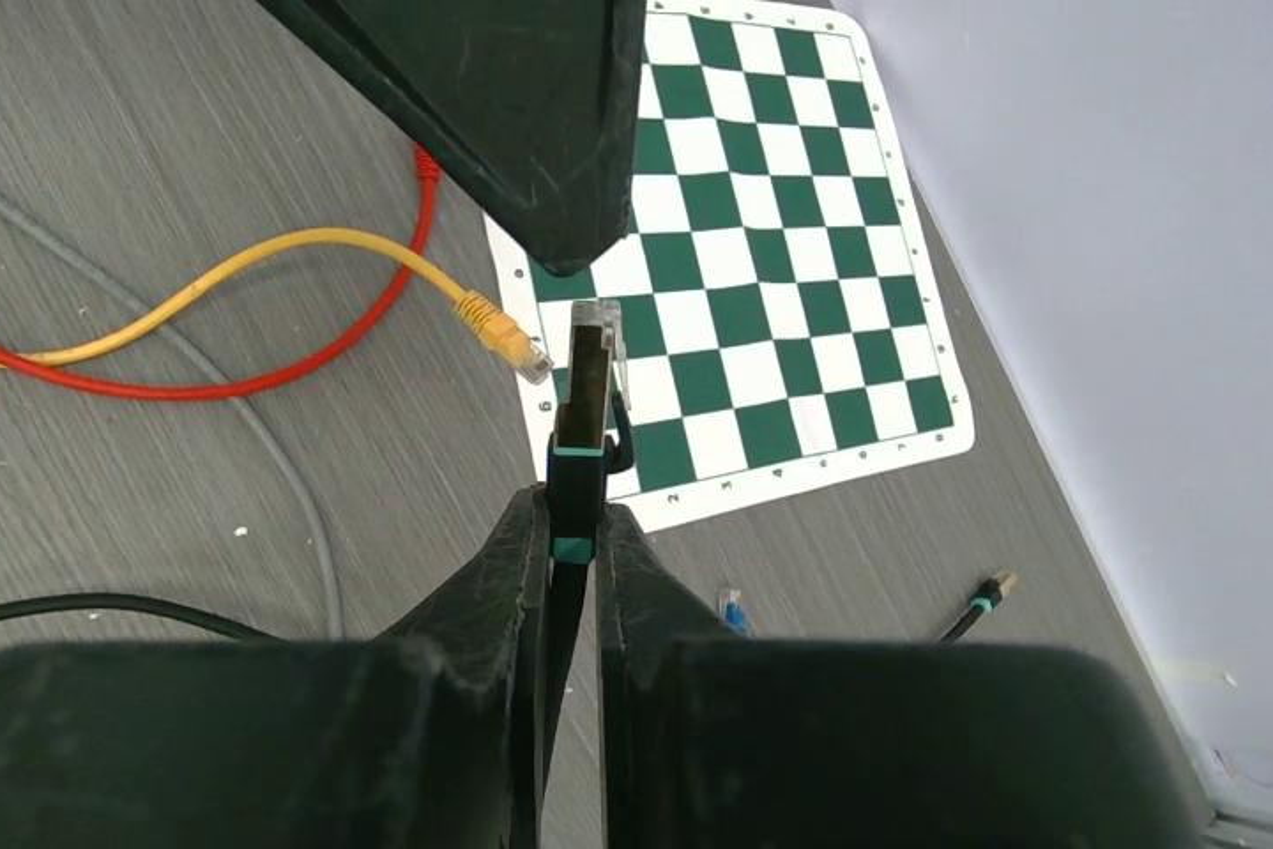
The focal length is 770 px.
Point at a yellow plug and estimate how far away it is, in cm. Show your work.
Location: (506, 340)
Edges: (463, 297), (546, 380)
Size in the image = sqrt((546 - 463)^2 + (380 - 297)^2) = 117 px
Actual size: about 4.5 cm
Distance = focal length * actual size / size in the image = 770 * 4.5 / 117 = 29.6 cm
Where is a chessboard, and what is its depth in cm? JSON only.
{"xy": [798, 393], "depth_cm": 48.1}
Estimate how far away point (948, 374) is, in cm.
54.2
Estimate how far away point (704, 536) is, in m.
0.43
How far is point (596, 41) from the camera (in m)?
0.09
